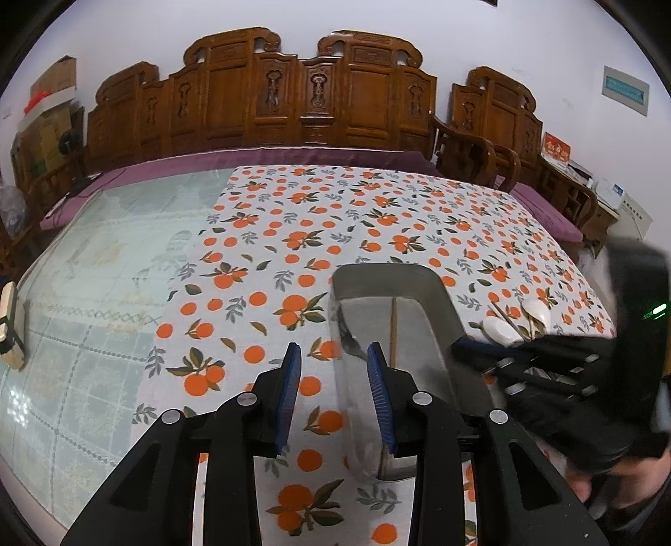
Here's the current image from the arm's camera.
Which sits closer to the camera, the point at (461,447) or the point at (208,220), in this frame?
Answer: The point at (461,447)
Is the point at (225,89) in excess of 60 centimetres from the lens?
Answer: Yes
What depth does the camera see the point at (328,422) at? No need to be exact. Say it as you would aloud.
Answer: Twenty-one centimetres
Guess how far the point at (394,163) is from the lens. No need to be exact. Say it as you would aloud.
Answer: Ninety-nine centimetres
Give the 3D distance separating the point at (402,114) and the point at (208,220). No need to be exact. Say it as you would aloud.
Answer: One hundred thirteen centimetres
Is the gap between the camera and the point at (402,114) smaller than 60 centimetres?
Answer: No
